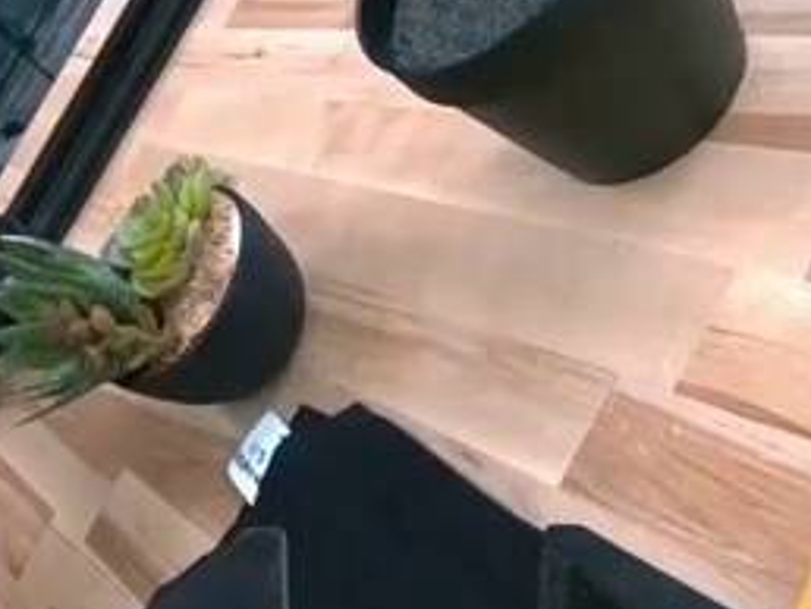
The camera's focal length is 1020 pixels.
What would you say the width of the succulent at <155, 249> is? 5.9 cm
camera to the succulent at <155, 249> distance pls 44.8 cm
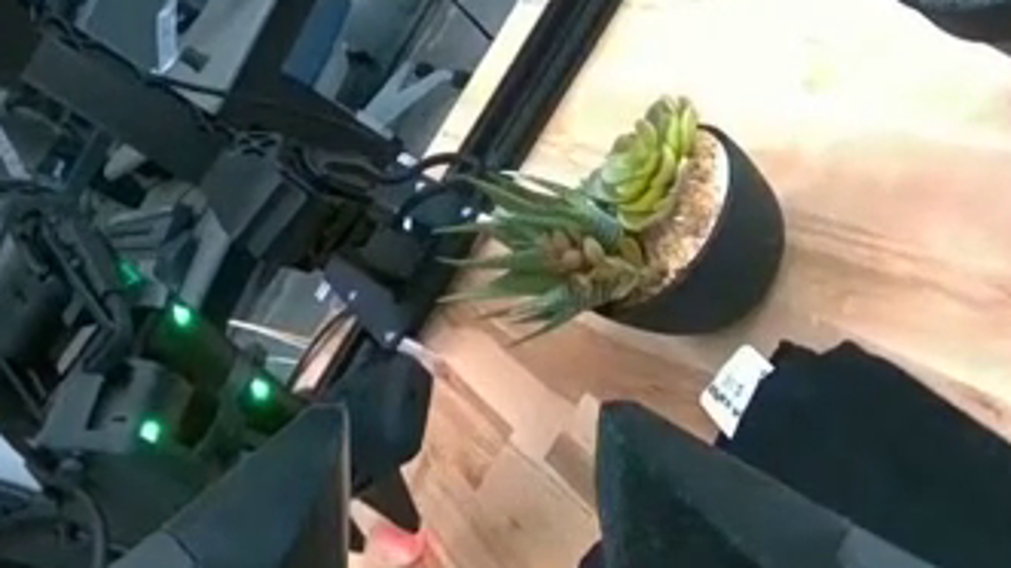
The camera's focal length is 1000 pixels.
camera to the succulent at <633, 181> distance pls 45.9 cm
